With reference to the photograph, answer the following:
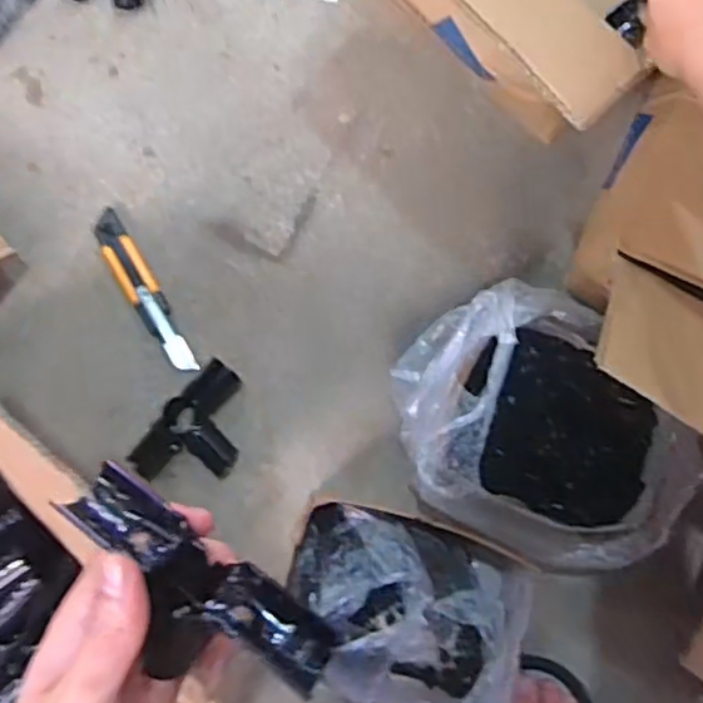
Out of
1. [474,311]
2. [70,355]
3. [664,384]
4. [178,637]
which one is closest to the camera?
[178,637]

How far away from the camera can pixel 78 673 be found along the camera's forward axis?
0.977 feet

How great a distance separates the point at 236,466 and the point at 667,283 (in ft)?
1.409

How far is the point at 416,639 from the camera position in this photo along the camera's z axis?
74.4 centimetres

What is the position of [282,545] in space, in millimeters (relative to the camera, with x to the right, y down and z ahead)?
(-68, 187, 750)

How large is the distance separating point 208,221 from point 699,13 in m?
0.487

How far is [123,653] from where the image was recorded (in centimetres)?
30.1

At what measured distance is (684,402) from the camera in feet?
1.892

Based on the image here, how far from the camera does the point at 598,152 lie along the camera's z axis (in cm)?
79.5

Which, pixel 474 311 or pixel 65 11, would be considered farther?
pixel 65 11

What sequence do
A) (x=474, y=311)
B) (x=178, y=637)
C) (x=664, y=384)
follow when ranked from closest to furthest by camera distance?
(x=178, y=637) → (x=664, y=384) → (x=474, y=311)

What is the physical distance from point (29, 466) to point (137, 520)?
0.947ft

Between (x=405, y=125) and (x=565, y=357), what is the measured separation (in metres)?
0.299

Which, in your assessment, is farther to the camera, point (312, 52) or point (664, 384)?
point (312, 52)

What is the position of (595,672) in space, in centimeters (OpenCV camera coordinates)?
(22.8, 29.9, 75.1)

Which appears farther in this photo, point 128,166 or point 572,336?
point 128,166

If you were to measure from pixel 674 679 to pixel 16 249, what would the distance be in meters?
0.770

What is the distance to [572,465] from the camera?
746mm

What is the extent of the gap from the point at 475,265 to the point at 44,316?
44.7cm

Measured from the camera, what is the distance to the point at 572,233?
0.781 meters

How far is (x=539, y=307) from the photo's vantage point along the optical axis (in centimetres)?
67.3

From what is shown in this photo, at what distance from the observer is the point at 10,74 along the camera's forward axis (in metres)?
0.789

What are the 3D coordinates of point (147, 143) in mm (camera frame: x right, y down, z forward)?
(-219, -223, 784)
